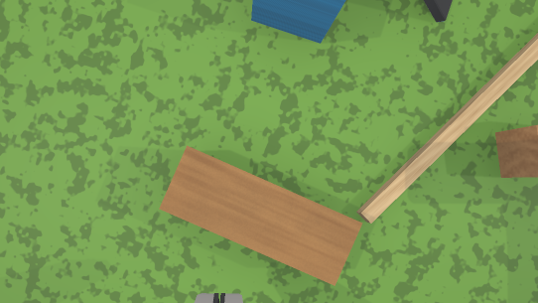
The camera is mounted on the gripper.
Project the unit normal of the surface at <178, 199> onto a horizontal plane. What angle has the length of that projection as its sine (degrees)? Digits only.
0
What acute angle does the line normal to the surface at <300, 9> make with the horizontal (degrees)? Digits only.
0
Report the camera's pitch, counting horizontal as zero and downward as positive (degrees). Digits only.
83
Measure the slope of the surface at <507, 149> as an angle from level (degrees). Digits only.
90
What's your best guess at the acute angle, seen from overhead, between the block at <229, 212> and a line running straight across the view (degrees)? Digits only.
24
